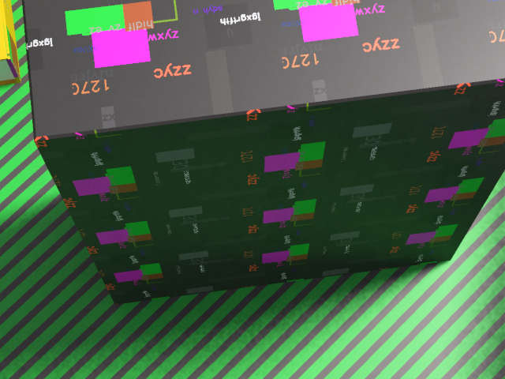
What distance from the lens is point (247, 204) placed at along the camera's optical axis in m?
0.450

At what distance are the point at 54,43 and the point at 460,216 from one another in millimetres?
203

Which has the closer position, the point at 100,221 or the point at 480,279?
the point at 100,221

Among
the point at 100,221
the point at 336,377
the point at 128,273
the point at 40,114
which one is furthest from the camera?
the point at 336,377

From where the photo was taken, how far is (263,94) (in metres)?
0.366

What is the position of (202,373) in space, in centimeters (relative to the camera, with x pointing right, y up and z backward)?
(-2.2, -8.2, -56.4)

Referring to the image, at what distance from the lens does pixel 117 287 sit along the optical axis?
54.2cm

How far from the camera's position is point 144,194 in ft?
1.391

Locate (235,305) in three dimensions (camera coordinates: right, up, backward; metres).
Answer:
(-0.008, -0.052, -0.573)

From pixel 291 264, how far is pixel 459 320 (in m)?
0.085

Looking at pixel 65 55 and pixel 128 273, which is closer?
pixel 65 55

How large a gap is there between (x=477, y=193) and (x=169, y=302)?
0.536 feet

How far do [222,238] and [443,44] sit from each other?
0.491ft

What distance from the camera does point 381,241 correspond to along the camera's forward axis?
0.527 m

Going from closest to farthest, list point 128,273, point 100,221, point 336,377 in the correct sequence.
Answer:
point 100,221 → point 128,273 → point 336,377

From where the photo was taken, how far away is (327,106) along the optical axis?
36.8 cm

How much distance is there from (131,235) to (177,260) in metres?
0.048

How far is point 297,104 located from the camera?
1.198 feet

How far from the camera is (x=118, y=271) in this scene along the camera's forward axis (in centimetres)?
51.6

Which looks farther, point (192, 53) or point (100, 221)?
point (100, 221)

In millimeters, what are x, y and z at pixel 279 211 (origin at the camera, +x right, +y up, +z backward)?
(10, -8, -464)

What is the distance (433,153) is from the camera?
0.424 metres

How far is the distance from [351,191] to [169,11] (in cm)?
11.3
